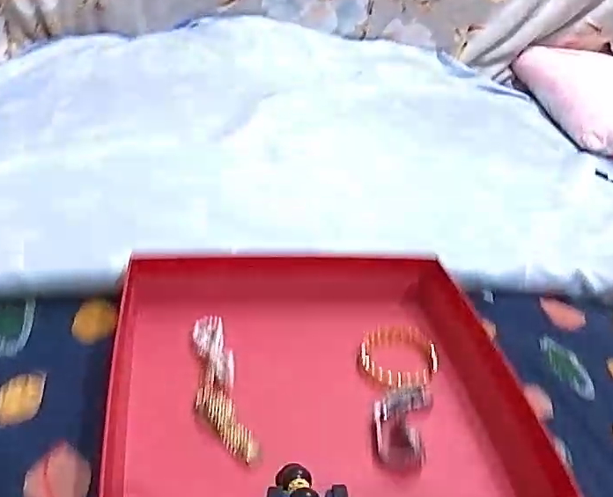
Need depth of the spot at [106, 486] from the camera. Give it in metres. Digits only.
0.220
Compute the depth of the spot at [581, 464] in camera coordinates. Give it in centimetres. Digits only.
31.4
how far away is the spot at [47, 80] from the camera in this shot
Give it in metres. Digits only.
0.796
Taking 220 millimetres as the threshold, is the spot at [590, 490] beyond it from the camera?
Yep.
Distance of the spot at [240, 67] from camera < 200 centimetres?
Yep.
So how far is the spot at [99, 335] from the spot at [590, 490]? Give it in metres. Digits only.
0.360
